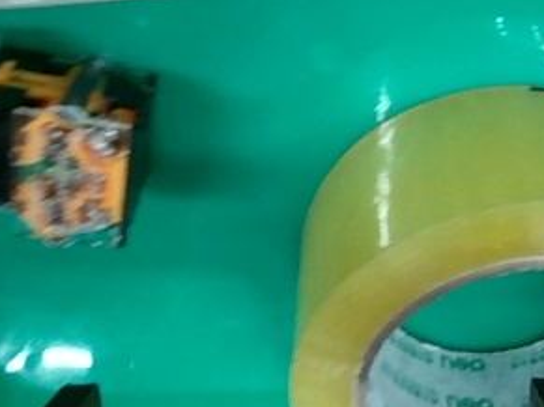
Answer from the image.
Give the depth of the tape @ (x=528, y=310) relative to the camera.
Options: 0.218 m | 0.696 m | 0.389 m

0.218 m

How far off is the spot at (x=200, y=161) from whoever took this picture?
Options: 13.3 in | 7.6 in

7.6 in

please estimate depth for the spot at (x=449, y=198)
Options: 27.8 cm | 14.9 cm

14.9 cm

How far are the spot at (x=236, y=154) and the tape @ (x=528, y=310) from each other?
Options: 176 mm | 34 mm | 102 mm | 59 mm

102 mm

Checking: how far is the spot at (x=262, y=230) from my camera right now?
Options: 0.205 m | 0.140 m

0.205 m

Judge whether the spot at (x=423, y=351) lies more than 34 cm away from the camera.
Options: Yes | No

No

